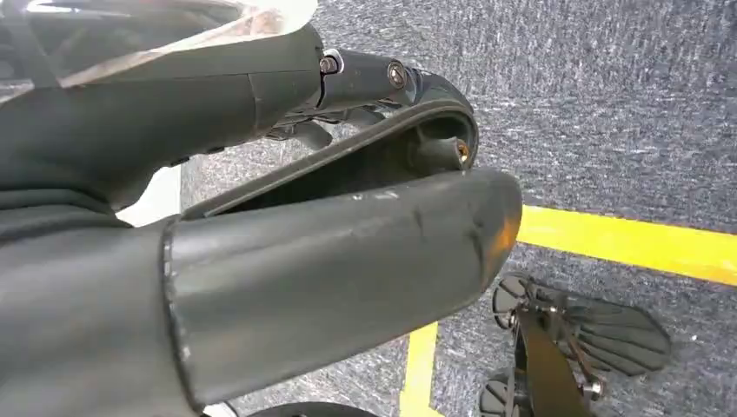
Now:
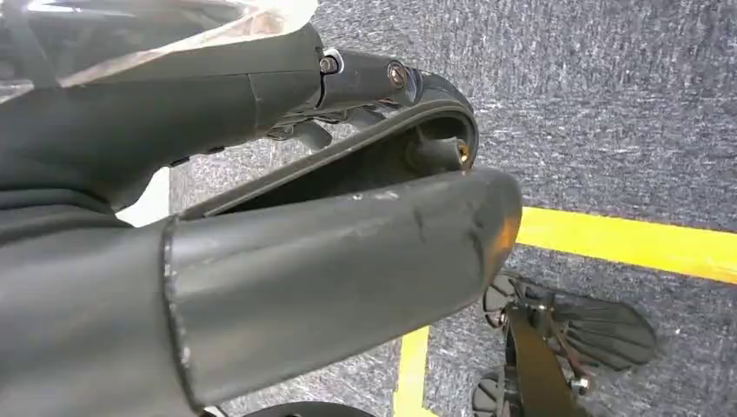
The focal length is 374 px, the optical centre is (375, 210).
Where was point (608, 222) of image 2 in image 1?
[624, 224]
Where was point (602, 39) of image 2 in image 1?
[621, 36]
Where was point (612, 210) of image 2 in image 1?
[627, 212]
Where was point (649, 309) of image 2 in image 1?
[664, 314]
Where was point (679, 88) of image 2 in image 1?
[700, 87]
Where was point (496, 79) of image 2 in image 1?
[510, 77]
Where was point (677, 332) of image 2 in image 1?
[693, 338]
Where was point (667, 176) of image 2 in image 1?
[686, 178]
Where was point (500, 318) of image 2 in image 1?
[509, 319]
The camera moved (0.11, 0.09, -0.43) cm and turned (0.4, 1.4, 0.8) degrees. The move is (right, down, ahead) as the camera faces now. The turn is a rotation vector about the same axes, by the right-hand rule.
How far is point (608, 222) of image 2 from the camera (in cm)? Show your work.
In image 1: (624, 224)
Lens distortion: small
Without the rotation = (624, 224) rotated by (-0.4, -1.4, -0.8) degrees = (611, 223)
Disparity in x = 611 − 608 = 3 px, too small to triangulate
Depth by eye ≈ 51.6 cm
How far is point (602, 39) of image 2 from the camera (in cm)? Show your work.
In image 1: (621, 36)
Lens distortion: small
Without the rotation = (621, 36) rotated by (-0.4, -1.4, -0.8) degrees = (605, 39)
Disparity in x = 605 − 602 = 3 px, too small to triangulate
Depth by eye ≈ 50.3 cm
